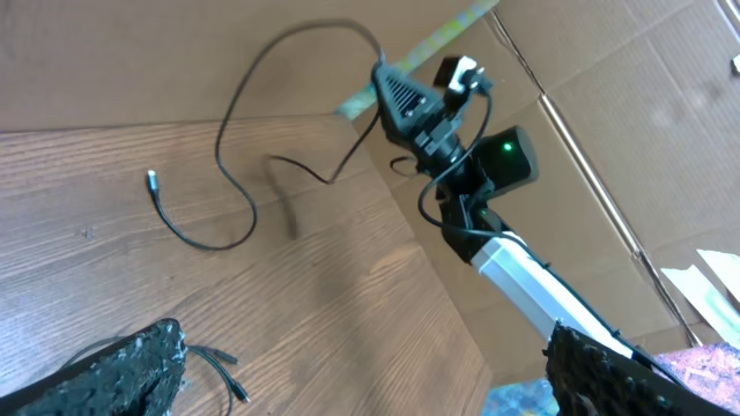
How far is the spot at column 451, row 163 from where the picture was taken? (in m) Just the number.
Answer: 0.469
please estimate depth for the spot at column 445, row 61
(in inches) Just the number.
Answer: 19.0
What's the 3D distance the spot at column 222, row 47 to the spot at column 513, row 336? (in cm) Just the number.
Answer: 89.3
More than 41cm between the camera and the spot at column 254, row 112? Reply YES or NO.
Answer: YES.
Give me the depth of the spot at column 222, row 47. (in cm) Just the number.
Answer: 48.9
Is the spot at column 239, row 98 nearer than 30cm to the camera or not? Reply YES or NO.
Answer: NO.
